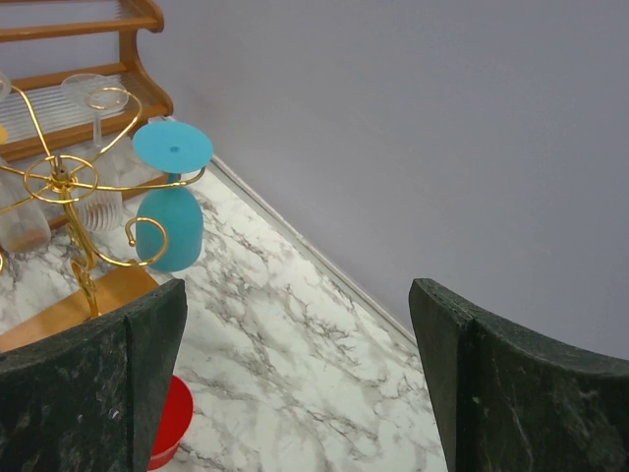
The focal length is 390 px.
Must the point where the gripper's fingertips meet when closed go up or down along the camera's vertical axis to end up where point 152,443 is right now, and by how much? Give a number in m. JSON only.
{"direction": "down", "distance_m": 0.043}

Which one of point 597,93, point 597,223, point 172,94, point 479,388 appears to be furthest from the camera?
point 172,94

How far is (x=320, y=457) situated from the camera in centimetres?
58.4

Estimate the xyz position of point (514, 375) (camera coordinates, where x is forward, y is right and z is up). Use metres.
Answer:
(0.074, 0.038, -0.027)

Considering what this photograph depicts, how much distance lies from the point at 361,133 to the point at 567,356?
596mm

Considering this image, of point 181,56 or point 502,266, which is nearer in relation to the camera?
point 502,266

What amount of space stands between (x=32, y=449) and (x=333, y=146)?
2.132ft

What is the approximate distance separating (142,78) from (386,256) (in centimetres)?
55.6

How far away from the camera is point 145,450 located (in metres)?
0.111

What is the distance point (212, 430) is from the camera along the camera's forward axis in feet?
1.819

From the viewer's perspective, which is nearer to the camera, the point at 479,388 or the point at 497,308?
the point at 479,388

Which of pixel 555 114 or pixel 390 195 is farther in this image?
pixel 390 195

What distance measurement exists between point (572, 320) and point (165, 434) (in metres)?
0.579

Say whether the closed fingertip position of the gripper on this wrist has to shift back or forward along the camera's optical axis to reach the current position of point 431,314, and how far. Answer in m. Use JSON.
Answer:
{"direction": "back", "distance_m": 0.026}

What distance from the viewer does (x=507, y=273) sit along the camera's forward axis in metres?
0.605

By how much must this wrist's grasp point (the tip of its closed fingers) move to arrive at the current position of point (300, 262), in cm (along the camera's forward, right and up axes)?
(64.2, -2.6, -3.1)

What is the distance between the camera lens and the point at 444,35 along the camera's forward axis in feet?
1.618

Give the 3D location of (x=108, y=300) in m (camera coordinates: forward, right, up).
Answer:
(0.590, -0.319, -0.096)

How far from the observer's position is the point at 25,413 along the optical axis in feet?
0.211

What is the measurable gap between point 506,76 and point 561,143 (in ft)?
0.352

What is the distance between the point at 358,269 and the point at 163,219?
46.4 centimetres

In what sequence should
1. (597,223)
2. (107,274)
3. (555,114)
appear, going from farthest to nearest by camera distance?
(107,274), (597,223), (555,114)

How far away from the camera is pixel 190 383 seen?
1.907 feet

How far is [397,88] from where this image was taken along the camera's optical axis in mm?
565

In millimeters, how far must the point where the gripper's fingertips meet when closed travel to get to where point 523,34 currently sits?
462

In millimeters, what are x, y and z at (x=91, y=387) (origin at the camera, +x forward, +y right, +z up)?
(83, -49, -33)

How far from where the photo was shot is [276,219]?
2.750 feet
